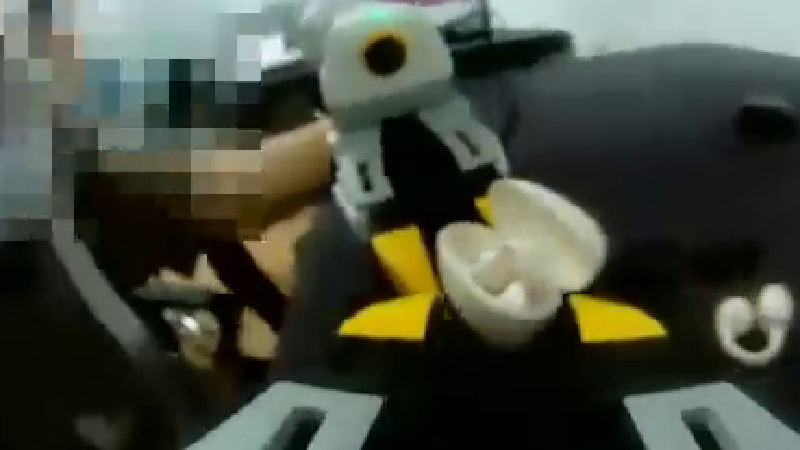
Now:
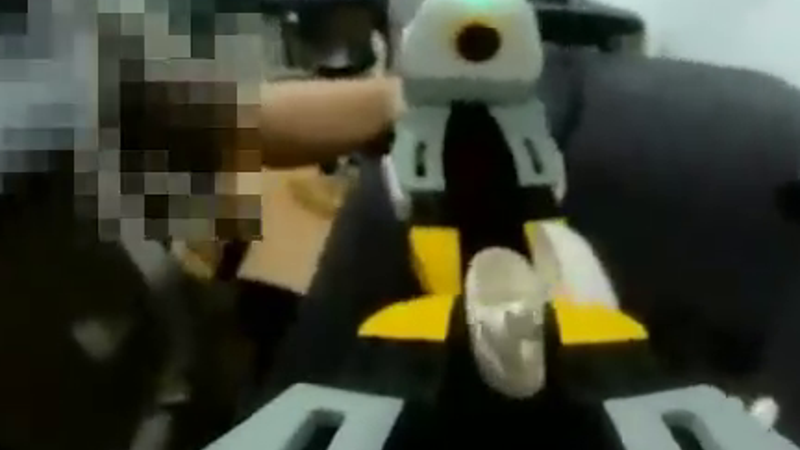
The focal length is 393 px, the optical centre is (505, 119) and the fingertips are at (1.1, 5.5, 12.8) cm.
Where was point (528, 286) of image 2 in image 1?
[495, 242]
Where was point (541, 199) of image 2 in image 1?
[487, 177]
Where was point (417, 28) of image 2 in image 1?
[329, 60]
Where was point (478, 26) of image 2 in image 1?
[381, 40]
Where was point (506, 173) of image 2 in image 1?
[447, 165]
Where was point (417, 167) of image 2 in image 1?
[363, 184]
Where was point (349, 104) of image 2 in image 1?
[291, 152]
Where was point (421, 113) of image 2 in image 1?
[355, 138]
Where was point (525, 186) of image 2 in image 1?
[467, 170]
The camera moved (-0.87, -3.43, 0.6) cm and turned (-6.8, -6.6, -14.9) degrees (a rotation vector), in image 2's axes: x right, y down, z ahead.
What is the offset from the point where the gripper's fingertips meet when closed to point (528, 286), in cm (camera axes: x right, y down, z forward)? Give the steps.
In image 1: (495, 242)
Lens distortion: too large to triangulate
Depth ~ 13.7 cm
Right of the camera ~ 0.9 cm
Down from the camera ~ 6.2 cm
Offset = (right, down, depth) - fingertips = (0.9, 6.2, 13.7) - (1.1, 5.5, 12.8) = (-0.2, 0.7, 0.9) cm
Is that point where the fingertips would close? maybe
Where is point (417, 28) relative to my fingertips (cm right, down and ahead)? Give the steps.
In image 1: (329, 60)
Lens distortion: too large to triangulate
Depth ~ 19.1 cm
Right of the camera ~ -4.4 cm
Down from the camera ~ -4.6 cm
Offset = (right, down, depth) - fingertips = (-4.4, -4.6, 19.1) - (1.1, 5.5, 12.8) = (-5.5, -10.1, 6.3) cm
Is that point where the fingertips would close? no
